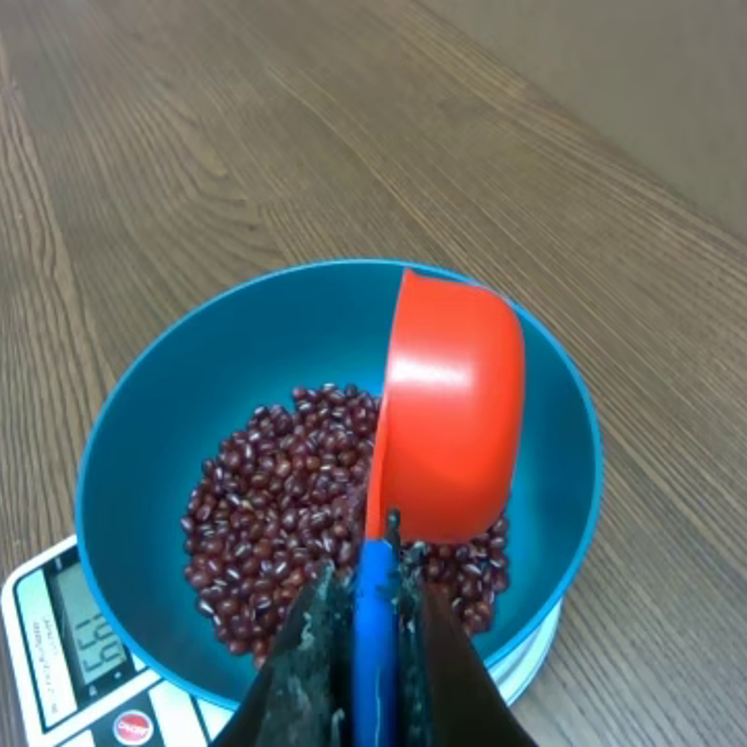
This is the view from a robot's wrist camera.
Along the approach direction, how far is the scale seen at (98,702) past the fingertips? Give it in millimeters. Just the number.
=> 104
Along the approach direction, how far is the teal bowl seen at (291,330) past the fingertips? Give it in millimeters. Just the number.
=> 191
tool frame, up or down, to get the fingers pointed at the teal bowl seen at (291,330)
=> down
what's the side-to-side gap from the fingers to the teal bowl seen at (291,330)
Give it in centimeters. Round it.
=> 4 left
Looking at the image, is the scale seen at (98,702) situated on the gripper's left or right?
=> left
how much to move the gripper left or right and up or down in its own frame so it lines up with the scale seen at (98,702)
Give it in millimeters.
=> 112 left, 147 down
